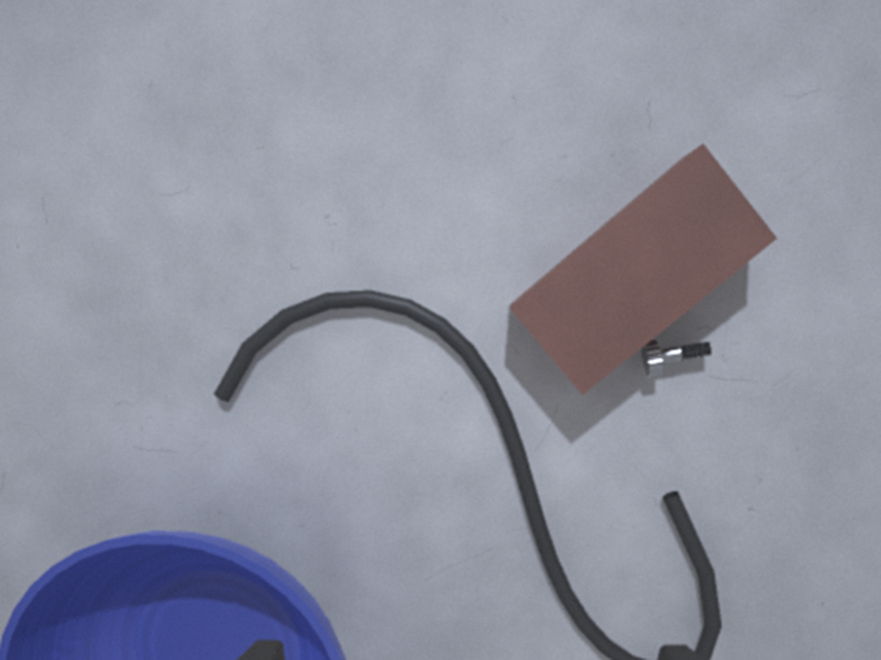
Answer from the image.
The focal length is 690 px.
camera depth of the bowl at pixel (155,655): 26.2 cm.
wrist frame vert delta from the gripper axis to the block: 4.8 cm up.
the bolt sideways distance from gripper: 6.8 cm right.
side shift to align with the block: 5.4 cm right.
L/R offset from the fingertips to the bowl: 11.7 cm left.
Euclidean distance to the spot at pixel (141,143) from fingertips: 20.0 cm.
